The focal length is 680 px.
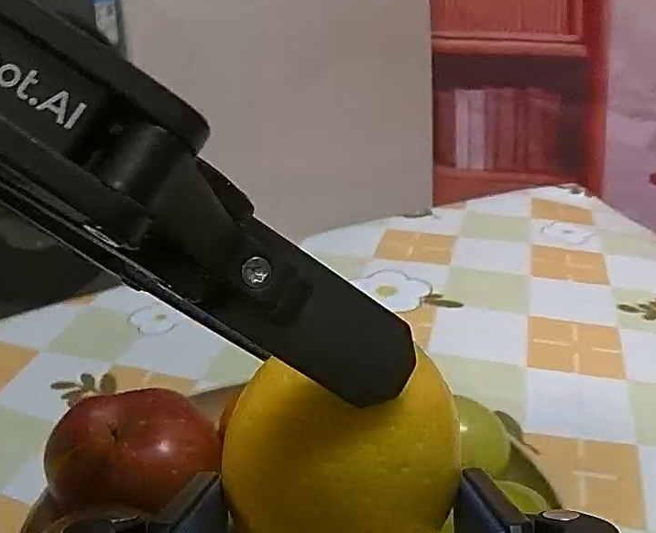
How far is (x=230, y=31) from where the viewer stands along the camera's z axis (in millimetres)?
1177

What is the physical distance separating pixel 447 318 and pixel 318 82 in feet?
2.790

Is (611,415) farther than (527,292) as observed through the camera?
No

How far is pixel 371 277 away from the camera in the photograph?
1.473 ft

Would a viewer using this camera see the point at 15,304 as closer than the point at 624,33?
No

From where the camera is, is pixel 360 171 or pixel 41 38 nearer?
pixel 41 38

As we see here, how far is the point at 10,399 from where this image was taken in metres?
0.341

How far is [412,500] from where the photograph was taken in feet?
0.406

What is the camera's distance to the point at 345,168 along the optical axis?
3.978ft

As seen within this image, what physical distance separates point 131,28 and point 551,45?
2.717 ft

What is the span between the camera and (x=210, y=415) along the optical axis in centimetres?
28.4

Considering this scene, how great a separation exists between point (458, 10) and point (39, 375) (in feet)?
2.030

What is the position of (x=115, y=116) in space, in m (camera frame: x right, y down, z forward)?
(-0.026, -0.019, 0.080)

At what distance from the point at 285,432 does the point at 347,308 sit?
0.087 ft

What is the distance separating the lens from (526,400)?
0.322 m

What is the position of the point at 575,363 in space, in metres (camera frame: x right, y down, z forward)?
(0.133, 0.051, 0.349)

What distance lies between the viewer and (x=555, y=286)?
429 millimetres

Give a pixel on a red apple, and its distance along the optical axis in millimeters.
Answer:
[128, 443], 214 millimeters
